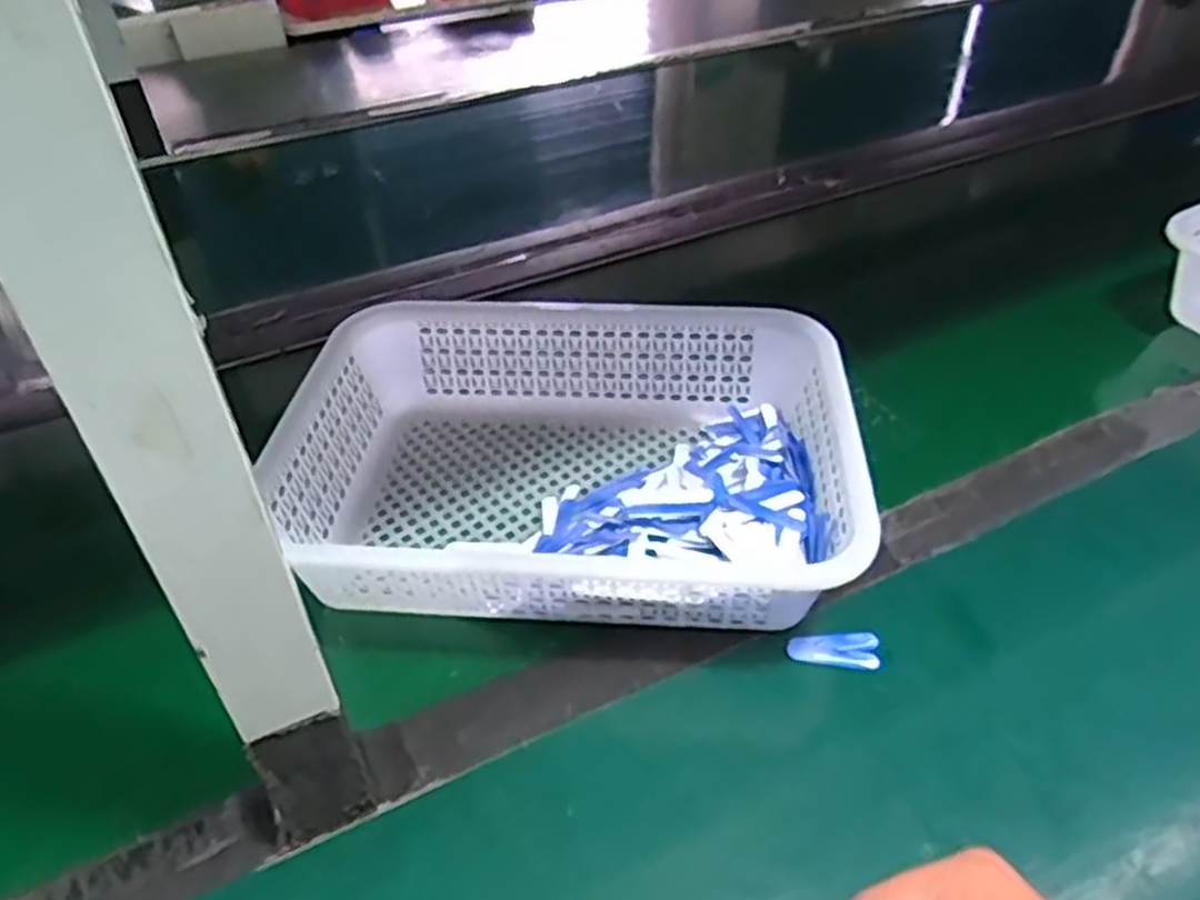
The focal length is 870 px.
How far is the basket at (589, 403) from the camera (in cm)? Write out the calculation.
Edge pixels: (256, 462), (874, 488)
Real size ≈ 41.2 cm
Size in pixels = √((874 - 256)² + (488 - 462)²) = 619 px
Distance = focal length · real size / size in pixels = 870 · 41.2 / 619 = 57.9 cm
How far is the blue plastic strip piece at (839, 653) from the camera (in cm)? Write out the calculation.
Edge pixels: (785, 648), (878, 648)
Real size ≈ 5.4 cm
Size in pixels = 878 - 785 = 93 px
Distance = focal length · real size / size in pixels = 870 · 5.4 / 93 = 50.5 cm
